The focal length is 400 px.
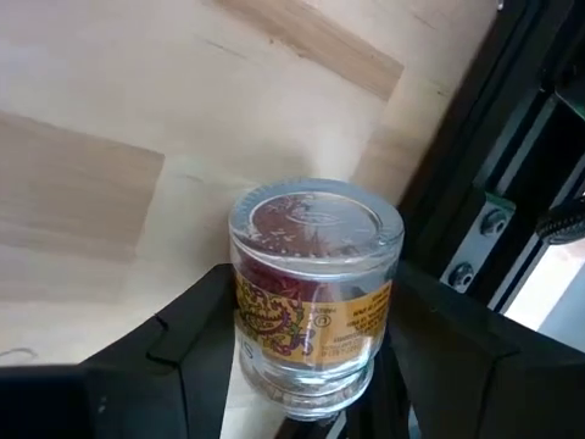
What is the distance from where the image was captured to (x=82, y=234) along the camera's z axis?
9.2 centimetres

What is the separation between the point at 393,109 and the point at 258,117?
0.042 m

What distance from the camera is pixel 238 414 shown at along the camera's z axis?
152mm

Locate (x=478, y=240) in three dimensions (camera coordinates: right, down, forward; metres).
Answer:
(0.060, 0.007, 0.130)

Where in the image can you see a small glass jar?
(311, 287)

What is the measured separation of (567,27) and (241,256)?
0.109 meters

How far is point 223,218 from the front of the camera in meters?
0.108

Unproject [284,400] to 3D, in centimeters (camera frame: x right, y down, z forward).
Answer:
(-0.2, 4.5, 9.8)

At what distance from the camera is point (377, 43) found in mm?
104

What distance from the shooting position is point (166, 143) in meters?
0.091

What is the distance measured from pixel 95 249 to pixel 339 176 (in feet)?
0.228

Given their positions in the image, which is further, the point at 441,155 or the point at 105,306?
the point at 441,155

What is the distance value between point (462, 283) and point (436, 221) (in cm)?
2.3

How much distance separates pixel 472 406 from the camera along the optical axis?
0.073 meters

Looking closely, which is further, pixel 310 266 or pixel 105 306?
pixel 105 306

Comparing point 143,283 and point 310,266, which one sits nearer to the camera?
point 310,266

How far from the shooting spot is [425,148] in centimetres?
13.1

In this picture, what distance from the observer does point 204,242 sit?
109mm
